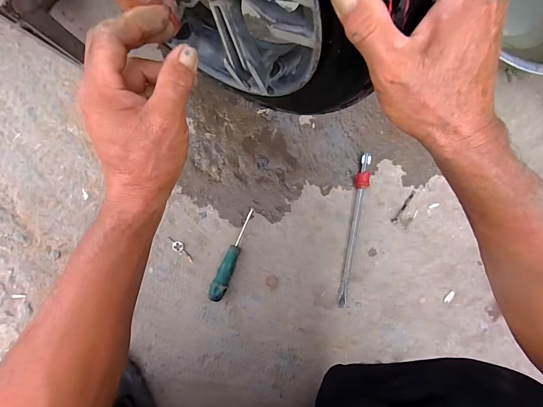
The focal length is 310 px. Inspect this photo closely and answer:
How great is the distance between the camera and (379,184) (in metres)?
0.546

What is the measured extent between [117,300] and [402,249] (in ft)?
1.563

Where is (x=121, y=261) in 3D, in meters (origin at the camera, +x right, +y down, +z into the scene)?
(-0.113, 0.043, 0.230)

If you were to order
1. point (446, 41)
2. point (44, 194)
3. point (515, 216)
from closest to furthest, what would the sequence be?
point (446, 41) < point (515, 216) < point (44, 194)

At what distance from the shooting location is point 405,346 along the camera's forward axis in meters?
0.553

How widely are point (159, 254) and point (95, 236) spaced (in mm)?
322

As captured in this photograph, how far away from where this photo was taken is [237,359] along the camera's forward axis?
0.532m

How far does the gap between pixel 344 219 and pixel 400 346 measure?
0.251m

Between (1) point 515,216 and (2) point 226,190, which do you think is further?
(2) point 226,190

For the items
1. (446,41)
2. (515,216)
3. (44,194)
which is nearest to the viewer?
(446,41)

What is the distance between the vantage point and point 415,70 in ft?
0.597

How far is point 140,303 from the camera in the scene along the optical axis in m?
0.525

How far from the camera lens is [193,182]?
538mm

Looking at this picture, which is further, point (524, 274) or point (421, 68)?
point (524, 274)

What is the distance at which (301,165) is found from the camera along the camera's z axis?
54.5cm

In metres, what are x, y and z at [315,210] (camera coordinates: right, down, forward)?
(0.079, 0.012, 0.547)

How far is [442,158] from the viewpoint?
21.0 cm

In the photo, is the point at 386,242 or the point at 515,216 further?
the point at 386,242

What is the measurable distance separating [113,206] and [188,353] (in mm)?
396

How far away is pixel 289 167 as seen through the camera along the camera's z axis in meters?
0.545

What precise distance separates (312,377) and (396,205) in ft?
1.115

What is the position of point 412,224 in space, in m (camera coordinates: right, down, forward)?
(0.257, 0.039, 0.557)

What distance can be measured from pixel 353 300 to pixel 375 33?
46.7 centimetres
